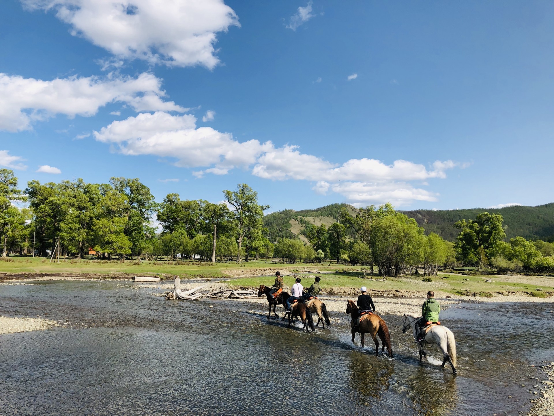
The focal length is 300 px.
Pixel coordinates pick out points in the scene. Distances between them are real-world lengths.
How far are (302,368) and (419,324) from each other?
19.2 feet

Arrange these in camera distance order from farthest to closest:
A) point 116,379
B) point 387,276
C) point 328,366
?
1. point 387,276
2. point 328,366
3. point 116,379

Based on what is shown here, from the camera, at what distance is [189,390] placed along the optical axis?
33.4 ft

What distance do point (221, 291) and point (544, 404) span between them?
93.9 ft

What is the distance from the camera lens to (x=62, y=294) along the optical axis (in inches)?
1222

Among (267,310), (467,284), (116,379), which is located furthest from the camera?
(467,284)

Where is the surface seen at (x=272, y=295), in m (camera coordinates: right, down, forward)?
(-0.35, 6.80, 23.20)

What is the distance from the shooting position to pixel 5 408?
8656mm

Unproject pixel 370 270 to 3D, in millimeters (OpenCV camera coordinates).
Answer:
(22261, 14738, 71062)

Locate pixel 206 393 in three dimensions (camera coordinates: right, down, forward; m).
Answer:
(-2.36, 6.19, 10.05)

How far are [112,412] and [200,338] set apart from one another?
823cm

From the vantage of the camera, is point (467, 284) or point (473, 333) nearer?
point (473, 333)

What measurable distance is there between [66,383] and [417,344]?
14.2 metres

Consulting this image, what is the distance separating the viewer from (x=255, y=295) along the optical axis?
113ft

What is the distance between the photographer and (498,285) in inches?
2031

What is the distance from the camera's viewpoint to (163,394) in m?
9.80

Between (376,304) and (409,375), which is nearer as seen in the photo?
(409,375)

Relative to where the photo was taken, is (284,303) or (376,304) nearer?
(284,303)

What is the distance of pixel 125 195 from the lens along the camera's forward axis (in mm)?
78375

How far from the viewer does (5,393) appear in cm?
956

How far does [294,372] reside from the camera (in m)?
12.1

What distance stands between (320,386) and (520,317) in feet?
81.6

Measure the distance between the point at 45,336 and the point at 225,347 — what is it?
9838mm
